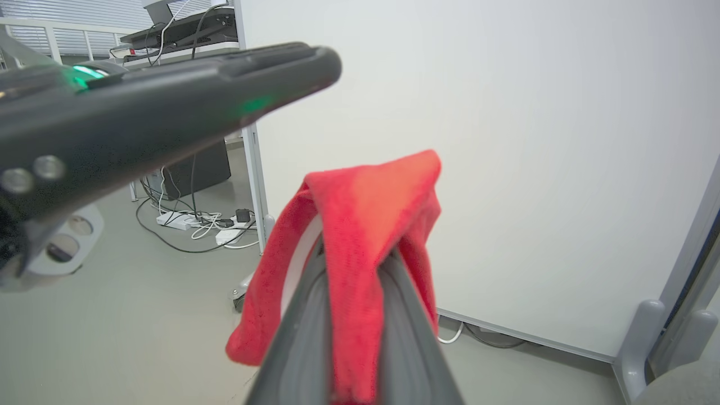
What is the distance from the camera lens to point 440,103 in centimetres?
55.6

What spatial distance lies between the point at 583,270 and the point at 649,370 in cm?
27.1

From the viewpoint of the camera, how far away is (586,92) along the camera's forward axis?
0.445 metres

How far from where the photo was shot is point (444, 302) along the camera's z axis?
0.715 m

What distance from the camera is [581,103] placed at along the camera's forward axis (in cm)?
45.3

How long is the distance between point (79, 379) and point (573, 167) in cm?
119.9

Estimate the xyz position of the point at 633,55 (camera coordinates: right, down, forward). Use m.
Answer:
(0.430, -0.226, 0.402)

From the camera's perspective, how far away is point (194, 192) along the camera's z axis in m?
1.880

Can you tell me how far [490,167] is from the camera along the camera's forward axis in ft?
1.821

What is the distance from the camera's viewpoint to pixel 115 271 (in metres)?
1.043

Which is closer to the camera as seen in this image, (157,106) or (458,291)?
(157,106)

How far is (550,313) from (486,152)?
0.391 m

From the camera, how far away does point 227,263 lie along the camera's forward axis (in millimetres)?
1080

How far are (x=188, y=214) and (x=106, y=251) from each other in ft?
1.286

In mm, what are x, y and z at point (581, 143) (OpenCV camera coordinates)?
(396, -102, 472)

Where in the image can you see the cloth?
(365,197)

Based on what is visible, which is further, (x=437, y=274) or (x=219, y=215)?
(x=219, y=215)

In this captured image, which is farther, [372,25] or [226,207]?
[226,207]
